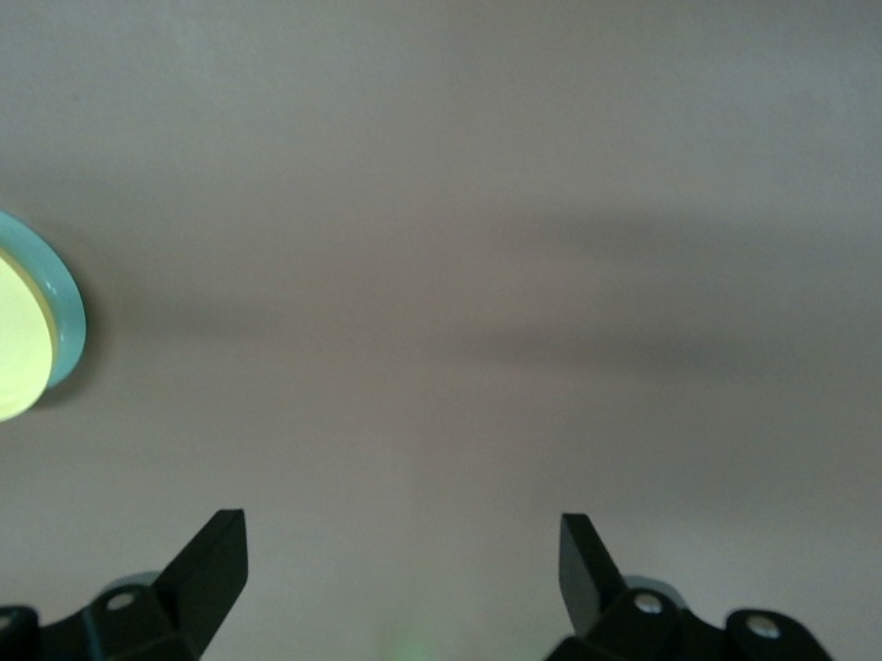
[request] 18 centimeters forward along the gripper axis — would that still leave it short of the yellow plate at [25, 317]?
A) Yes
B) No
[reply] A
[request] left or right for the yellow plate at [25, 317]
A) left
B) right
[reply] A
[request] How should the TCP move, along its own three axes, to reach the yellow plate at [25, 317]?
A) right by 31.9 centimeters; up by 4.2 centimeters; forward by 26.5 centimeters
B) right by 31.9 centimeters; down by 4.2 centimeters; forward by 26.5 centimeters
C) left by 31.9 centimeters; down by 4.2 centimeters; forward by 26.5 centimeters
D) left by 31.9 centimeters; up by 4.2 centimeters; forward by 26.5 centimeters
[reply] D
